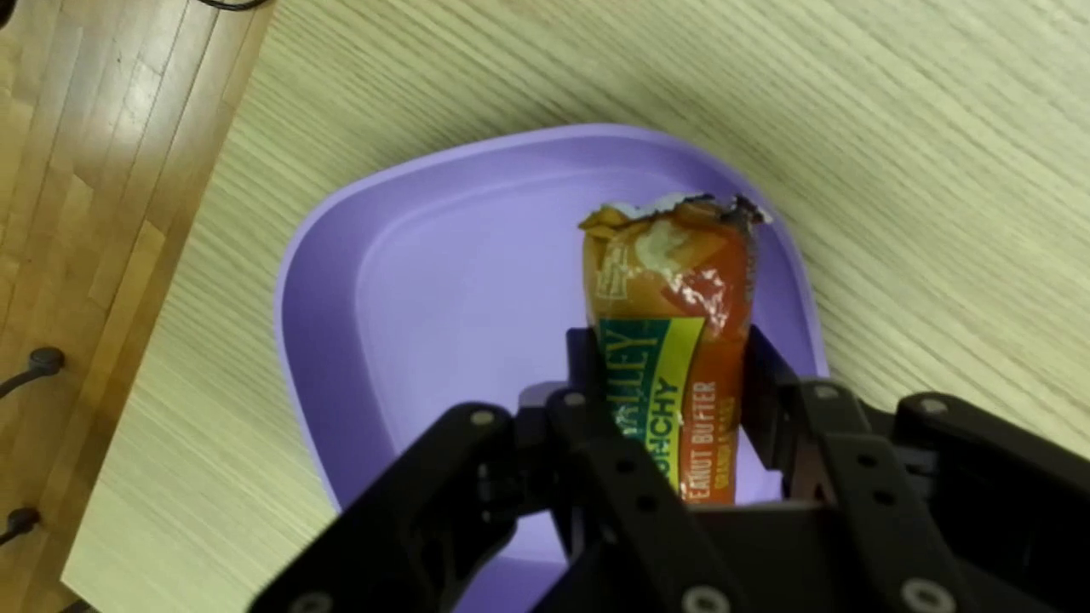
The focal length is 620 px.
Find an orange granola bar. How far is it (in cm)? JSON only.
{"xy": [668, 263], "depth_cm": 14.0}
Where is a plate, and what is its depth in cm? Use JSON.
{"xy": [460, 281], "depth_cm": 23.1}
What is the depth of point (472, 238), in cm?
22.4
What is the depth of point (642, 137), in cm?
17.3
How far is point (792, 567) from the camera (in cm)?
8.3
